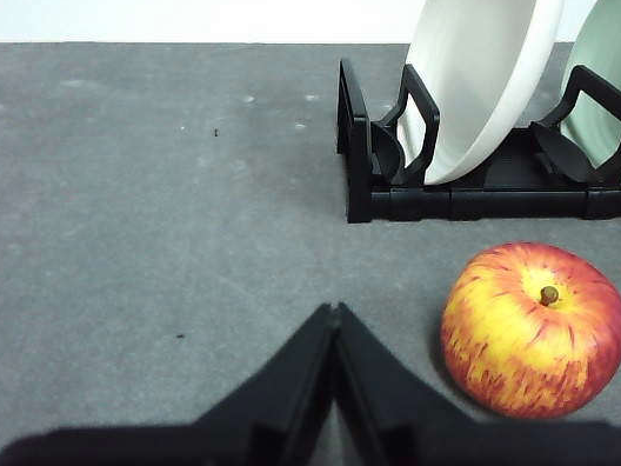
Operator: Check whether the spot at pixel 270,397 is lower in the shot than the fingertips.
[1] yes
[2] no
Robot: 1
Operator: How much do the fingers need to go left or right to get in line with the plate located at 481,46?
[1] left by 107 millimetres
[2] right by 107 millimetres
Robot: 2
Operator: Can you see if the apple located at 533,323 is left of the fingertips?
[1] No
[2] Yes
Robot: 1
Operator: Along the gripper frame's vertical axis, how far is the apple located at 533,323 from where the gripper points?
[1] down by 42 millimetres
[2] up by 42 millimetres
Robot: 1
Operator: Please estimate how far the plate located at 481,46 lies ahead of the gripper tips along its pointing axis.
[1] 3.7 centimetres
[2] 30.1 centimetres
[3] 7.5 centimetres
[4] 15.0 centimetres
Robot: 2
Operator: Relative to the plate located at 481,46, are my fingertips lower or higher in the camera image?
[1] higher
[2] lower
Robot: 2
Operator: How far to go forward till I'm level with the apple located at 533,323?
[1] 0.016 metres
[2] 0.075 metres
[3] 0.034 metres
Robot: 2
